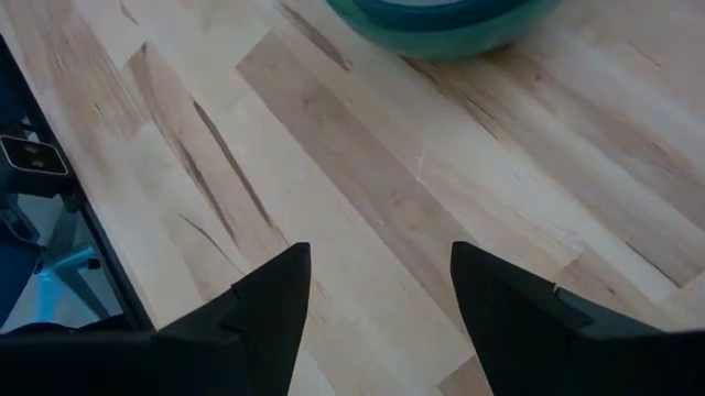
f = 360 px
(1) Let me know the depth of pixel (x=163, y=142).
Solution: Roughly 31.3 cm from the viewpoint.
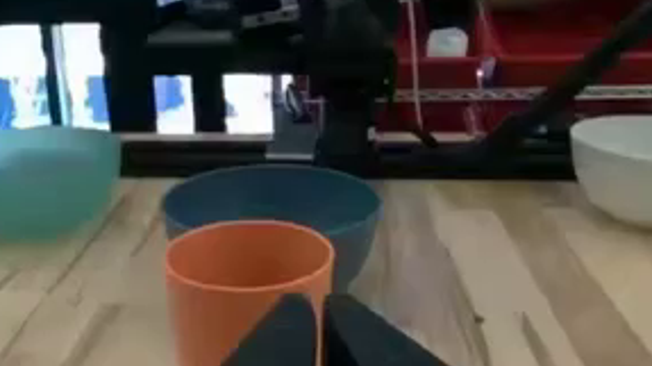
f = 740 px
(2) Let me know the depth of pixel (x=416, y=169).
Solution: Roughly 77.3 cm from the viewpoint.
